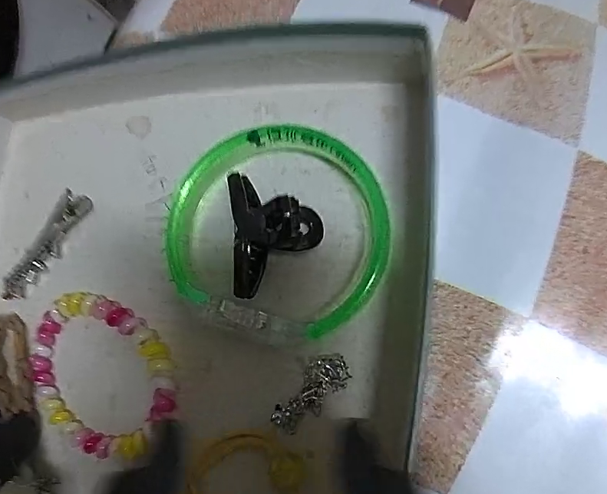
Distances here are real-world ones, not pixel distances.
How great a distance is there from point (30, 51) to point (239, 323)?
86.2 cm

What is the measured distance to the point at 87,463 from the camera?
16.7cm

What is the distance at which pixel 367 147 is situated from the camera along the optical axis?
0.167 metres

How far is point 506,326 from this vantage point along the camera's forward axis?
14.9 cm

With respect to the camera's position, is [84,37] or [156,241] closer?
[156,241]

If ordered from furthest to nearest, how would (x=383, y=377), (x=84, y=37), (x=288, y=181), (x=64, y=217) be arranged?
(x=84, y=37) > (x=64, y=217) > (x=288, y=181) > (x=383, y=377)

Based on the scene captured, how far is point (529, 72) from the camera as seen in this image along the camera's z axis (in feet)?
0.538

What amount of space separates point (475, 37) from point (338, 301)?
122 millimetres

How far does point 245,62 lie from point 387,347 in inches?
4.49

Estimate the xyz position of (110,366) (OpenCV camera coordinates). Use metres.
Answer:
(-0.077, 0.046, 0.172)

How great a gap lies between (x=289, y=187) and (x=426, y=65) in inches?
2.57

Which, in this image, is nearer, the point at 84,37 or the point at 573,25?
the point at 573,25

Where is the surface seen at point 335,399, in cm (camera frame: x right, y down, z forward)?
(1.1, 5.0, 15.2)

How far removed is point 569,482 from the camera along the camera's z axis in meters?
0.132

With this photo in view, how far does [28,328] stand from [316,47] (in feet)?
0.560

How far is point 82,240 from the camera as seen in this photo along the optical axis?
18.8 cm

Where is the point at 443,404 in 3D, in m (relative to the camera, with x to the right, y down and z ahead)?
(0.048, 0.052, 0.149)

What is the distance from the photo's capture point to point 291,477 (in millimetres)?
149

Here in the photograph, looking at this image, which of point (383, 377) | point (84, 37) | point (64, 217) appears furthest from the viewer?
point (84, 37)

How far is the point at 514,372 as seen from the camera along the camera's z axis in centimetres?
14.5

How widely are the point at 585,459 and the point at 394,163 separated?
0.411 ft

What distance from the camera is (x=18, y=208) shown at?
8.03 inches
